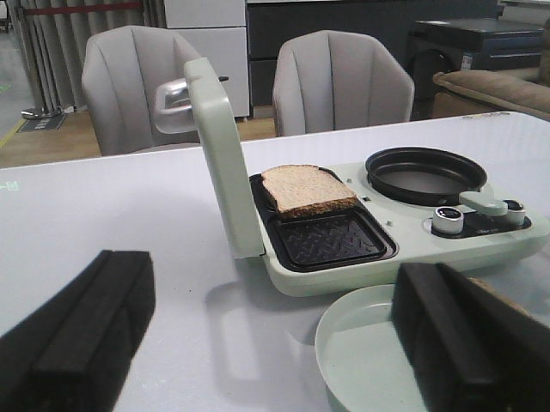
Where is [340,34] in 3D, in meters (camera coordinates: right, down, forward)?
(0.222, -0.521, 1.449)

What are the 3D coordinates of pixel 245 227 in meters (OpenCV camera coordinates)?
(-0.028, 0.036, 0.382)

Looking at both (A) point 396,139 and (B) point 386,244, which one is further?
(A) point 396,139

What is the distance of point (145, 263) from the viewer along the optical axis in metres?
0.092

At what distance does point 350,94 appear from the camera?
1451mm

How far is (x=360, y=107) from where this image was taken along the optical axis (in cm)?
145.5

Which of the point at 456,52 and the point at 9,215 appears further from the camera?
the point at 456,52

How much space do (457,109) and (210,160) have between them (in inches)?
67.38

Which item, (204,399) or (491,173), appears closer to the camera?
(204,399)

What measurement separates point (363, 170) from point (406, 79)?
33.23 inches

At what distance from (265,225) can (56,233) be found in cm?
32.7

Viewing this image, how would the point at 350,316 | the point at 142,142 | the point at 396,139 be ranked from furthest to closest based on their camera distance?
the point at 142,142
the point at 396,139
the point at 350,316

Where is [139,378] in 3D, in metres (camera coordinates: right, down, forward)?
(-0.126, 0.178, 0.394)

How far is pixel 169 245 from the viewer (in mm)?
586

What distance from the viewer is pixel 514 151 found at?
873 mm

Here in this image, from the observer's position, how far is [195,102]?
13.73 inches

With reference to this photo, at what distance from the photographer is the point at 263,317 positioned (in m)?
0.457

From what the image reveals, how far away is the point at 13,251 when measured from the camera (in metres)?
0.581

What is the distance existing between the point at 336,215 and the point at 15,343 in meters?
0.483

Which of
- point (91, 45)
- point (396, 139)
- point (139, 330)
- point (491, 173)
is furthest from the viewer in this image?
point (91, 45)

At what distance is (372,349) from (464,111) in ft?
5.269

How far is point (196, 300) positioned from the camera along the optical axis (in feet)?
1.585
